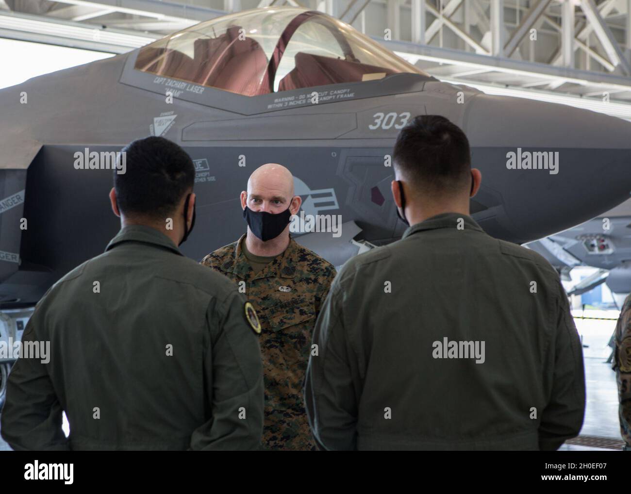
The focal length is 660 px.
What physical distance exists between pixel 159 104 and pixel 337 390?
3205 mm

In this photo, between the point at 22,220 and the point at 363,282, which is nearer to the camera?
the point at 363,282

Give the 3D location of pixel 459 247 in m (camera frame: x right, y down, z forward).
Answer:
(0.41, 0.00, 1.89)

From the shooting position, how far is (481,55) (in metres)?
13.8

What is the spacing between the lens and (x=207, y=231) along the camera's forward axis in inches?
166

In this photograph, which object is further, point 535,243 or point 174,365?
point 535,243

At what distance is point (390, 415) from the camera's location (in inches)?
72.5

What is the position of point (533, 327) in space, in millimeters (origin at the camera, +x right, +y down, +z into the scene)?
(623, 231, 1884)

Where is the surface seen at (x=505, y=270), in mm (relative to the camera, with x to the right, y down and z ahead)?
(539, 67, 1878)

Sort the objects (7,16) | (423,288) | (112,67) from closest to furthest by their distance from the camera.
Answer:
1. (423,288)
2. (112,67)
3. (7,16)

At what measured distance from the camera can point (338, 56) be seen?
450 centimetres

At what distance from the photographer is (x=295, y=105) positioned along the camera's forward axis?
167 inches

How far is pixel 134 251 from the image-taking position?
6.52 ft

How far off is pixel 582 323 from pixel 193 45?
23.0 meters

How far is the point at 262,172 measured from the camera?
314cm

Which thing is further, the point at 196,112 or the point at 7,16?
the point at 7,16

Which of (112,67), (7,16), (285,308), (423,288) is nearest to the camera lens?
(423,288)

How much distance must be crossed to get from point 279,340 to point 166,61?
271 cm

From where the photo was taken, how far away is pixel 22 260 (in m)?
4.45

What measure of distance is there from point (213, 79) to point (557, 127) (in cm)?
226

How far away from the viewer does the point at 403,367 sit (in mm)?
1828

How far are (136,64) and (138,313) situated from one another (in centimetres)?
348

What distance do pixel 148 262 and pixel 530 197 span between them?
8.02ft
